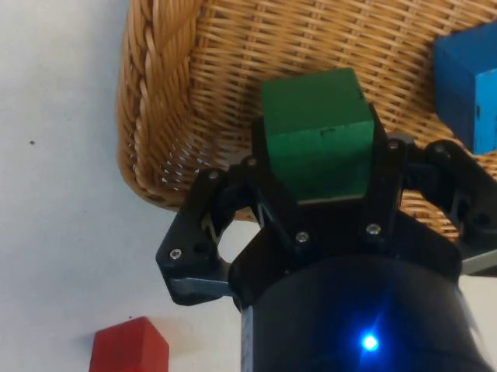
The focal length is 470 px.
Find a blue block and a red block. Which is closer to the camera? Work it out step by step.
Blue block: at (470, 77), depth ≈ 23.6 cm
Red block: at (130, 349), depth ≈ 39.4 cm
Compare the depths: 23.6 < 39.4
Closer: blue block
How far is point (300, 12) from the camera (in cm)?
25.5
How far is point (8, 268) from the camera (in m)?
0.369
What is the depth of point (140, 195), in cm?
26.2
